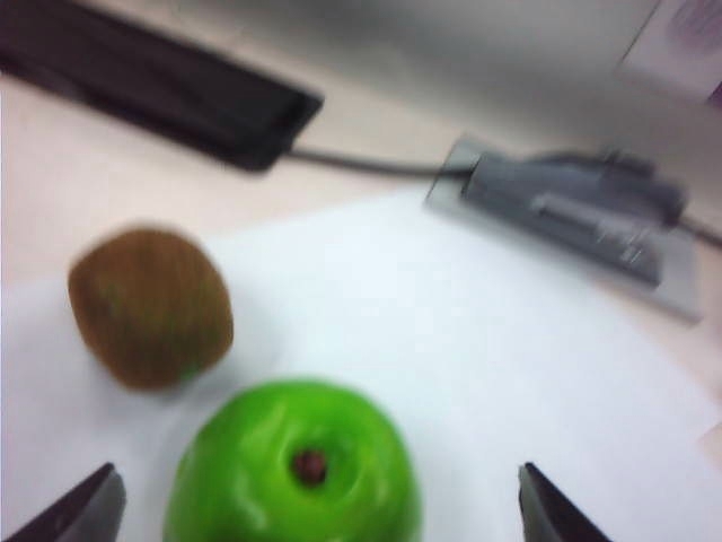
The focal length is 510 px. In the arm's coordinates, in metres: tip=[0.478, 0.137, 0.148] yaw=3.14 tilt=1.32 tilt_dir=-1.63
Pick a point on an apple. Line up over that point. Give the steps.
Apple: at (295, 469)
Spot straight below the gripper: (293, 537)
Offset right in the image ≈ -0.001 m
Offset up in the image ≈ 0.016 m
Image right, in the arm's axes = (cos(yaw), sin(yaw)) = (cos(3.14), sin(3.14)) = (-1.000, 0.002)
Image up, in the arm's axes = (-sin(yaw), cos(yaw)) = (-0.002, -1.000)
Move = offset right · image right + offset up · image up = -0.001 · (-1.000, 0.002) + 0.016 · (-0.002, -1.000) = (0.001, -0.016) m
Target = tip + move = (0.478, 0.137) + (0.001, -0.016) = (0.479, 0.121) m
Distance to move = √(0.001² + (-0.016)²) = 0.016 m
Lined up before the move (within 0.02 m)? 0.016 < 0.02, so yes
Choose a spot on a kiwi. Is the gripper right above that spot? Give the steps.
Kiwi: at (149, 304)
Spot straight below the gripper: (293, 537)
Offset right in the image ≈ -0.059 m
Offset up in the image ≈ 0.080 m
Image right, in the arm's axes = (cos(yaw), sin(yaw)) = (cos(3.14), sin(3.14)) = (-1.000, 0.002)
Image up, in the arm's axes = (-sin(yaw), cos(yaw)) = (-0.002, -1.000)
Move = offset right · image right + offset up · image up = -0.059 · (-1.000, 0.002) + 0.080 · (-0.002, -1.000) = (0.059, -0.080) m
Target = tip + move = (0.478, 0.137) + (0.059, -0.080) = (0.537, 0.057) m
Distance to move = √(0.059² + (-0.080)²) = 0.099 m
Lined up (within 0.02 m)? 0.099 ≥ 0.02, so no
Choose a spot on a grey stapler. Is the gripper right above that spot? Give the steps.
Grey stapler: at (586, 213)
Spot straight below the gripper: (293, 537)
Offset right in the image ≈ 0.163 m
Offset up in the image ≈ 0.211 m
Image right, in the arm's axes = (cos(yaw), sin(yaw)) = (cos(3.14), sin(3.14)) = (-1.000, 0.002)
Image up, in the arm's axes = (-sin(yaw), cos(yaw)) = (-0.002, -1.000)
Move = offset right · image right + offset up · image up = 0.163 · (-1.000, 0.002) + 0.211 · (-0.002, -1.000) = (-0.163, -0.211) m
Target = tip + move = (0.478, 0.137) + (-0.163, -0.211) = (0.315, -0.074) m
Distance to move = √((-0.163)² + (-0.211)²) = 0.267 m
Lined up (within 0.02 m)? 0.267 ≥ 0.02, so no
